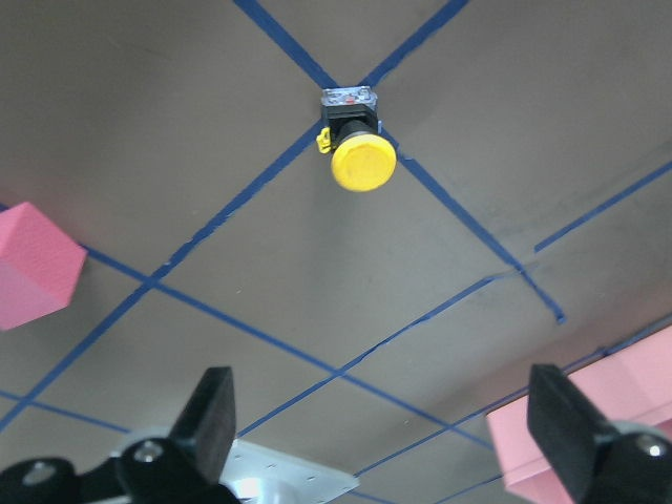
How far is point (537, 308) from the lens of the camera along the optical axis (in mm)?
532

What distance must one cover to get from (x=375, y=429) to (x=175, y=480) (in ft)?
2.077

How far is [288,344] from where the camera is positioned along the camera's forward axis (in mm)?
521

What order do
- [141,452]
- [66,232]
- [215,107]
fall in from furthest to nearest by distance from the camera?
[66,232], [215,107], [141,452]

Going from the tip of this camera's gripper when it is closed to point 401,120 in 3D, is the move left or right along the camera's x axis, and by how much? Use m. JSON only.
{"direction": "right", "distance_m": 0.029}

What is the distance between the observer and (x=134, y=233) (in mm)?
393

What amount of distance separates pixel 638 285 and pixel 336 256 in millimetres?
338

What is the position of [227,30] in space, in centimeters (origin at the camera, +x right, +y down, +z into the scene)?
(-7.0, -13.2, 29.4)

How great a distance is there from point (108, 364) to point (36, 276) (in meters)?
0.194

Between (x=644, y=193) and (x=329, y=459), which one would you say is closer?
(x=644, y=193)

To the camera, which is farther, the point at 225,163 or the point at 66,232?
the point at 66,232

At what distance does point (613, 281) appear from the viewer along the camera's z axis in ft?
1.700

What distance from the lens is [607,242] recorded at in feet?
1.553

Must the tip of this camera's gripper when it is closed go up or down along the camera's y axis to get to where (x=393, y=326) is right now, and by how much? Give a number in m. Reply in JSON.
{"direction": "down", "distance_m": 0.042}

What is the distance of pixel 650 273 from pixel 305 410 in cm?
42.4

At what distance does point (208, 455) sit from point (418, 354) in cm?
46.8

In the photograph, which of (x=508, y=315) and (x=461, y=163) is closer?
(x=461, y=163)

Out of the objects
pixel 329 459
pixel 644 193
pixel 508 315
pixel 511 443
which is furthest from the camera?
pixel 329 459

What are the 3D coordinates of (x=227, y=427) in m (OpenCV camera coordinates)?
(-0.032, 0.049, 0.135)

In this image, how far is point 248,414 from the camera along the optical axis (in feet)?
1.993

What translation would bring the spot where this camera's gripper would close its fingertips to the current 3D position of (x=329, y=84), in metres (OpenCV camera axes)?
(-0.022, -0.149, 0.167)

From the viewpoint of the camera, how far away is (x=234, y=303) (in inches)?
18.32

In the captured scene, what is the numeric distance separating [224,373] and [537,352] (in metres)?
0.537

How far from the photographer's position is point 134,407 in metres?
0.565

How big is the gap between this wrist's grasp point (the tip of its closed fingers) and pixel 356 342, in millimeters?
379

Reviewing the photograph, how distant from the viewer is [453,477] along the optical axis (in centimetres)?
84.0

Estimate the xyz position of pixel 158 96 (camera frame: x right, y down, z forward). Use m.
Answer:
(-0.121, -0.100, 0.317)
